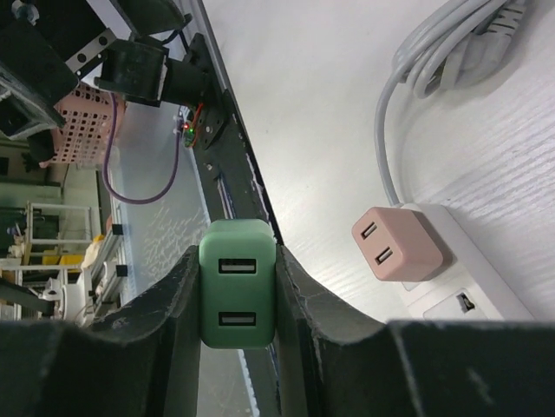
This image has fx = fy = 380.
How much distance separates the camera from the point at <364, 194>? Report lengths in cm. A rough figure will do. 32
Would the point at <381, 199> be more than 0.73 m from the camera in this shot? No.
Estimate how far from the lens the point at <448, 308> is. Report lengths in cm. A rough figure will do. 23
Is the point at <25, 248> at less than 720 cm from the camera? Yes.
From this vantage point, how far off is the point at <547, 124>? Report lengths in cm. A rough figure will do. 23
